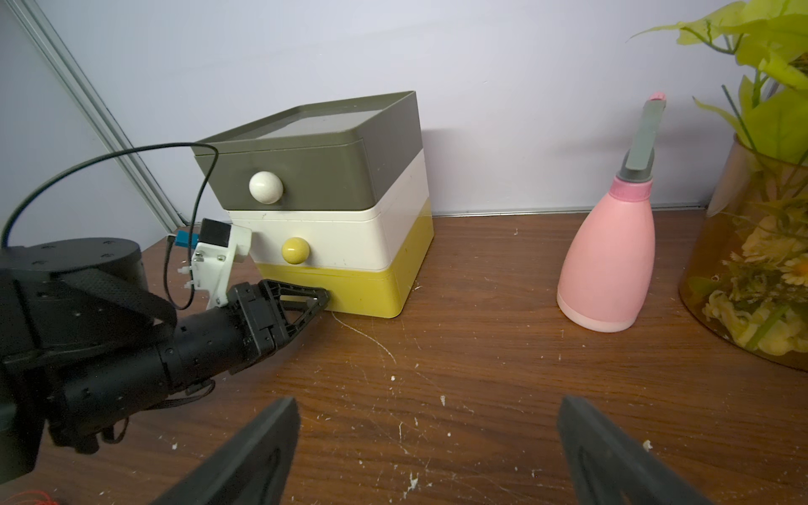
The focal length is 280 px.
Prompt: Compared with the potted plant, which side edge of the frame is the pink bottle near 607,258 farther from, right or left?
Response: Right.

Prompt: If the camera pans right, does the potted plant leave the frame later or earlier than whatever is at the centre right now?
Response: Later.

